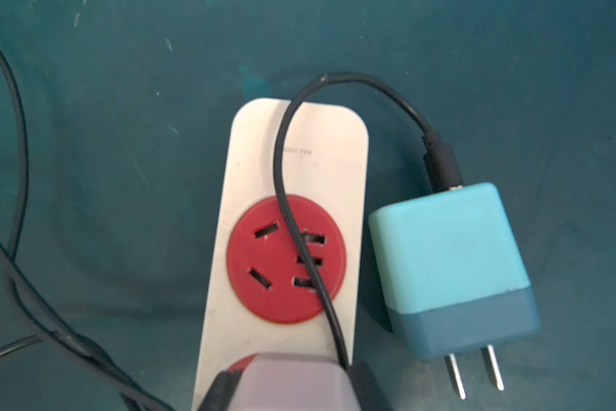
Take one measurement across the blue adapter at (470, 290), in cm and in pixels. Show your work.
Physical span ~ 4.4 cm
Endpoints: (388, 311), (528, 276)
Span in pixels = sqrt((528 - 388)**2 + (311 - 276)**2) = 144 px
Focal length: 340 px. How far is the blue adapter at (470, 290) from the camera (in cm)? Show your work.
Distance = focal length * physical span / span in pixels = 340 * 4.4 / 144 = 10.4 cm
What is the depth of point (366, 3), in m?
0.151
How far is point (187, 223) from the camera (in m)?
0.141
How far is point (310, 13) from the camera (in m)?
0.151
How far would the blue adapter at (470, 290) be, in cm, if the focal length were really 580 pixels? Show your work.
Distance = focal length * physical span / span in pixels = 580 * 4.4 / 144 = 17.7 cm
